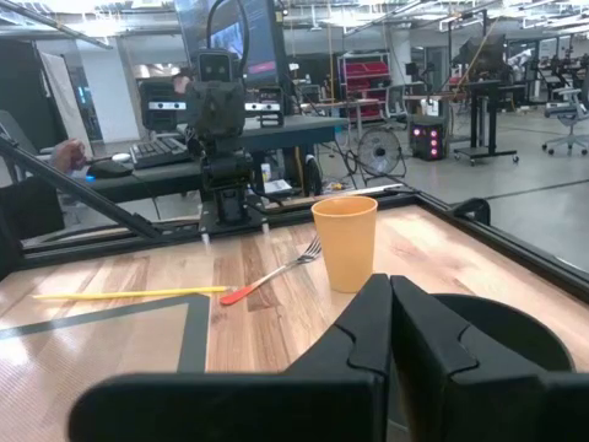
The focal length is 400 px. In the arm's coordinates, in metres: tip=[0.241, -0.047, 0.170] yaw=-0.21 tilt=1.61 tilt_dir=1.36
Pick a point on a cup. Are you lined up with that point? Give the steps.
Cup: at (345, 243)
Where the gripper would land if it went straight down: below the image
Offset right in the image: about -0.030 m
Offset up in the image: about 0.347 m
Image right, in the arm's axes = (cos(yaw), sin(yaw)) = (cos(-0.21), sin(-0.21)) = (0.978, -0.208)
Image up, in the arm's axes = (-sin(yaw), cos(yaw)) = (0.208, 0.978)
Move = offset right * image right + offset up * image up = -0.030 * (0.978, -0.208) + 0.347 * (0.208, 0.978) = (0.043, 0.346) m
Target = tip + move = (0.241, -0.047) + (0.043, 0.346) = (0.284, 0.299) m
Length of the move = sqrt(0.043^2 + 0.346^2) = 0.349 m
Lined up (within 0.02 m)? 0.349 >= 0.02, so no
